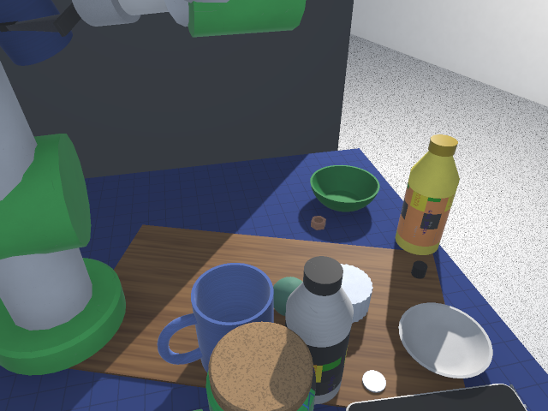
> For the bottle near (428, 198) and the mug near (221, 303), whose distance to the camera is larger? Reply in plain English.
I think the bottle.
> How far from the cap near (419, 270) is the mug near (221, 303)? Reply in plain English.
Best guess: 24.1 cm.
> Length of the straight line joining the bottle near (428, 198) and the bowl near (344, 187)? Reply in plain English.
About 18.5 cm.
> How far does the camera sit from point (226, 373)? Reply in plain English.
29.2 cm or so.
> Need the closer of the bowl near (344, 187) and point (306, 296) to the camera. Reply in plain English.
That would be point (306, 296).
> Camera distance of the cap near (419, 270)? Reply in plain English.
50.0 cm, roughly.
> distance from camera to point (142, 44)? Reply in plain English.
Its depth is about 71.5 cm.
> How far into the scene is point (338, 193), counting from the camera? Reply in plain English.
Roughly 65.5 cm.
